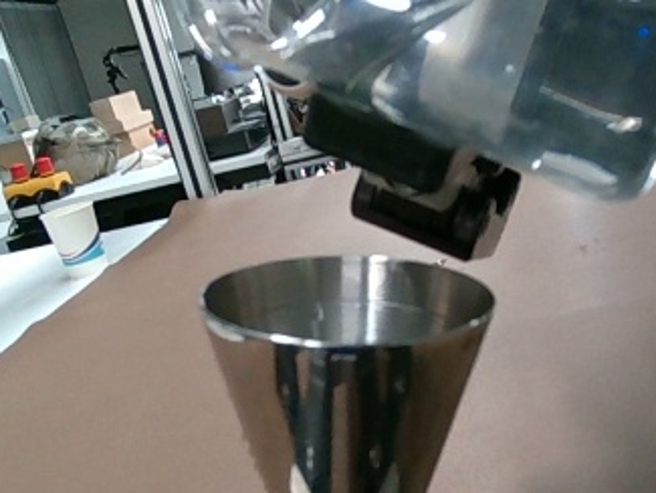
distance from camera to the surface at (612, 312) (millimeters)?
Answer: 475 mm
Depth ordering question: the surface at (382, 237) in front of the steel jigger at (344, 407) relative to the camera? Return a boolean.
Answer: false
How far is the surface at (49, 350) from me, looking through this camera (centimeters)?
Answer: 71.1 cm
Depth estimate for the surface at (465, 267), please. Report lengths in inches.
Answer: 24.9 in
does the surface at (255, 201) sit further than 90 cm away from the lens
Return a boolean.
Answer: true
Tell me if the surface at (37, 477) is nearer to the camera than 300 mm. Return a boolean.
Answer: false
